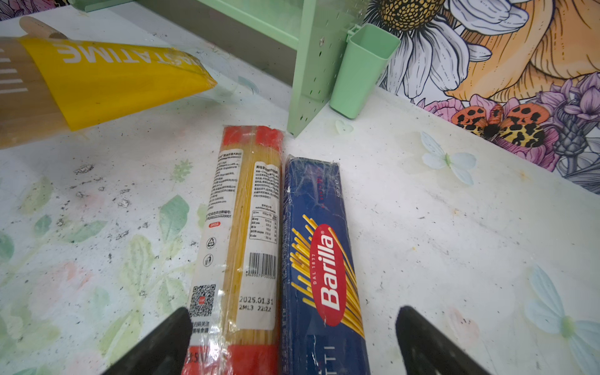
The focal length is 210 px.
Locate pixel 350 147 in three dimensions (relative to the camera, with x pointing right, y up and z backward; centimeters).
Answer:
(9.1, 7.5, -34.1)

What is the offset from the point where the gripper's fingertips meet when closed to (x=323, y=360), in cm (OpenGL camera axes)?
(2.3, -6.3, -6.2)

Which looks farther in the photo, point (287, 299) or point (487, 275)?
point (487, 275)

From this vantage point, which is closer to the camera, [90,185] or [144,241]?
[144,241]

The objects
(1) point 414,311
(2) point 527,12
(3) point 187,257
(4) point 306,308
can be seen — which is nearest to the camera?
(1) point 414,311

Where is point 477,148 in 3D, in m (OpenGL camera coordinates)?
(0.348, 0.088, -0.397)

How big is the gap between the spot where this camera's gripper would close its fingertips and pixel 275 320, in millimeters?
101

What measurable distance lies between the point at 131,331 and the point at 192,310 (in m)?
0.06

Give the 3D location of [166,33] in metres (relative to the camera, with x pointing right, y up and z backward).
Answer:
(-0.257, 0.311, -0.424)

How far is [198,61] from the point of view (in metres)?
0.25

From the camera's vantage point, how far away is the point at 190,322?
9.1 centimetres

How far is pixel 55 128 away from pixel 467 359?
10.86 inches

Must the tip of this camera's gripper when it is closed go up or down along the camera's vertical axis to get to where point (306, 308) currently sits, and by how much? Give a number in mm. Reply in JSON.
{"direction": "down", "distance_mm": 36}

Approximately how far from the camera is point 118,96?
0.18 metres

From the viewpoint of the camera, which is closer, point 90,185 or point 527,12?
point 90,185

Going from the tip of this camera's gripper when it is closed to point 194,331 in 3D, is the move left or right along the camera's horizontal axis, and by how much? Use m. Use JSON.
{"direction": "left", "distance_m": 0.078}

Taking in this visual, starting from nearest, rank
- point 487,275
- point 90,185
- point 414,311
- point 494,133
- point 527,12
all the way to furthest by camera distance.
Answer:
1. point 414,311
2. point 90,185
3. point 487,275
4. point 527,12
5. point 494,133

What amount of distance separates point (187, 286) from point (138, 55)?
0.21 m

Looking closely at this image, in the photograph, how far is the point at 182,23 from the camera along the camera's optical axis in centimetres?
45.2

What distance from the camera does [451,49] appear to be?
14.90 inches

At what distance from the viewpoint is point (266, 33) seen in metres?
0.23

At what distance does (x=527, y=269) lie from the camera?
0.909ft

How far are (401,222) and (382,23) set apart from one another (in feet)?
1.21

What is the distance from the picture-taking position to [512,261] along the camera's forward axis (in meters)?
0.28

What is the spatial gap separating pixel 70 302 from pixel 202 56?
1.330ft

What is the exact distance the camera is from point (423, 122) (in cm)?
41.1

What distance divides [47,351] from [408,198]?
1.333ft
